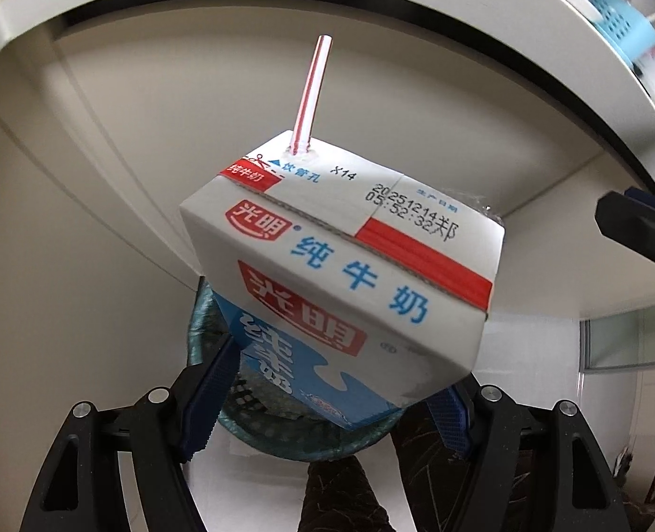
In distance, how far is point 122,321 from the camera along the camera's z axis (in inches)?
11.79

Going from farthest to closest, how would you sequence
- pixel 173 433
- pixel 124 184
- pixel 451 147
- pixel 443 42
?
pixel 124 184, pixel 451 147, pixel 443 42, pixel 173 433

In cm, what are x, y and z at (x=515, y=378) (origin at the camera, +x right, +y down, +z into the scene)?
(64.3, 38.1, 78.8)

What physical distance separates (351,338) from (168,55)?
0.528ft

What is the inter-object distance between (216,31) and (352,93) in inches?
3.13

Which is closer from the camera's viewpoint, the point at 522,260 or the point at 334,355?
the point at 334,355

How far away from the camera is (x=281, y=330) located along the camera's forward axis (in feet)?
0.252

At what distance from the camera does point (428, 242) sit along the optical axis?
0.061 m

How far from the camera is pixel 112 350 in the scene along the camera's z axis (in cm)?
27.2

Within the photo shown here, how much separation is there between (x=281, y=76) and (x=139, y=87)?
0.298 ft

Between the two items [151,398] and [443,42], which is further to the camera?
[443,42]

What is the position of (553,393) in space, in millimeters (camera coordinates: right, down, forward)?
(877, 490, 791)

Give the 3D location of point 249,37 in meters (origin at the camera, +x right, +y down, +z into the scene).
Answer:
(-0.036, -0.108, 0.102)

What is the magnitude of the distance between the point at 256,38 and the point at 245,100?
0.153 ft

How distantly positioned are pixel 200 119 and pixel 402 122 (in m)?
0.128

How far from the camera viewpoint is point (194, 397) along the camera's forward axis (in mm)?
73

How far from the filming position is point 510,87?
0.355 feet

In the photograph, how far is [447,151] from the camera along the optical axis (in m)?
0.174

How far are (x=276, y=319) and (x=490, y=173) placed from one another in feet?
0.645

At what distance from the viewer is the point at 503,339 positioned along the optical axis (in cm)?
80.4

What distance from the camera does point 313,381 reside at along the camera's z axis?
3.76 inches

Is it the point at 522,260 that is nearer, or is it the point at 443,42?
the point at 443,42

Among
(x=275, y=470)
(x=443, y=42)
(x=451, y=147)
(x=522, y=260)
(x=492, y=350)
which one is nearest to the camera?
(x=443, y=42)
